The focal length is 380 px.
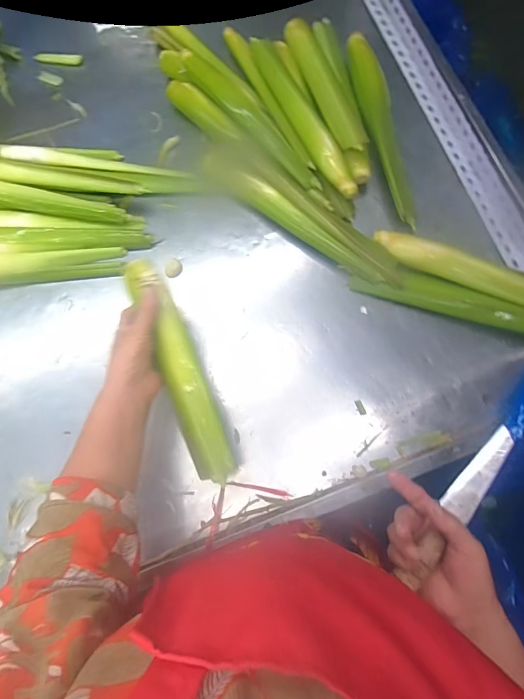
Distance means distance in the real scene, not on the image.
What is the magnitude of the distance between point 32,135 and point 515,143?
105.8 cm

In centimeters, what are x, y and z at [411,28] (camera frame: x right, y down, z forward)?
(25.3, -54.5, 64.3)

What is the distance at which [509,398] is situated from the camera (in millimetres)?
507

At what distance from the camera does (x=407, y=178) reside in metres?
0.592

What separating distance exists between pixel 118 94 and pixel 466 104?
1.855 ft

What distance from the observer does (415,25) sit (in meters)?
0.638

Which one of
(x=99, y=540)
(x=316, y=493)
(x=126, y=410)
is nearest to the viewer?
(x=99, y=540)

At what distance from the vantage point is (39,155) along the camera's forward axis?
56.6 centimetres

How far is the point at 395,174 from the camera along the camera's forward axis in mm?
566

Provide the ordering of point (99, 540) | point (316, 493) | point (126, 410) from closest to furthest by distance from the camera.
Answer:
1. point (99, 540)
2. point (126, 410)
3. point (316, 493)

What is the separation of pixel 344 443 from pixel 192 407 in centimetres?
21.5

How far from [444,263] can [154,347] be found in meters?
0.400

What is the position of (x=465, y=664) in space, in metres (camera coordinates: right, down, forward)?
(0.123, 0.191, 0.230)

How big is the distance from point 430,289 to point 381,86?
13.17 inches

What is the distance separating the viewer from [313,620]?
0.202 metres

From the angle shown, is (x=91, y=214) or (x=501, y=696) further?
(x=91, y=214)

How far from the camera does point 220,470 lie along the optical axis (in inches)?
16.11

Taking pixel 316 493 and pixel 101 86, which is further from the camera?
pixel 101 86

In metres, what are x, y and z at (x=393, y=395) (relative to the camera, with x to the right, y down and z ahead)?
(0.181, 0.063, 0.522)

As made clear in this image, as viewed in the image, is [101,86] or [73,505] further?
[101,86]

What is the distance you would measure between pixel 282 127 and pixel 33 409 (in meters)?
0.545

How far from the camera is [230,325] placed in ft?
1.778

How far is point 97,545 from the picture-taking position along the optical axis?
31.4cm
